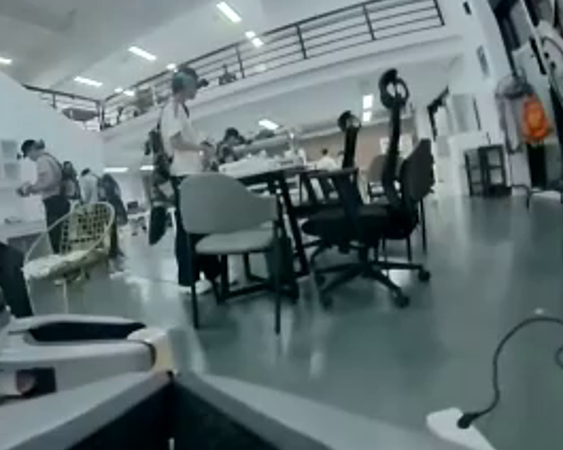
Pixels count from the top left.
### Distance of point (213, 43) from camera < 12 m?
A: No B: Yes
B

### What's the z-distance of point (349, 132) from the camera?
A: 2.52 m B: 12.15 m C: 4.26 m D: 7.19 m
A

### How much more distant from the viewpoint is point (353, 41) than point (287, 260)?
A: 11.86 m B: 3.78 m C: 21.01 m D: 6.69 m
B

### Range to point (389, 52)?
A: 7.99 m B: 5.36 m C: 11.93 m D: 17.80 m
B

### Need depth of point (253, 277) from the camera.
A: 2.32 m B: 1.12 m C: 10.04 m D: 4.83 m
A

